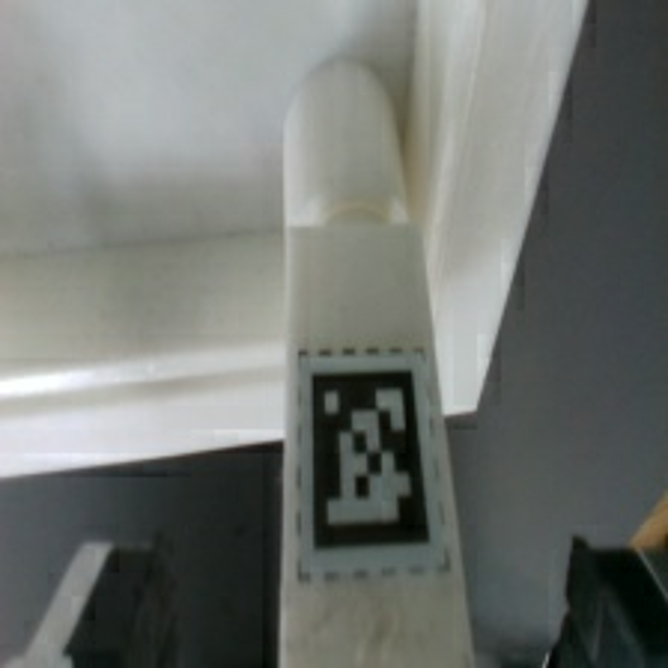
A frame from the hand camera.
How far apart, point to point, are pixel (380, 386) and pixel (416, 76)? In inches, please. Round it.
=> About 2 inches.
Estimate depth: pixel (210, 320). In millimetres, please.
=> About 143 millimetres.
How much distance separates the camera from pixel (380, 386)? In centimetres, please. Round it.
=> About 9 centimetres.
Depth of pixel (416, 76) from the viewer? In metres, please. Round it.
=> About 0.13 metres.
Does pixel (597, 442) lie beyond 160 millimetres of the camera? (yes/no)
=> Yes.
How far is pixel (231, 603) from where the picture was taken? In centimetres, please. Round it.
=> About 31 centimetres.
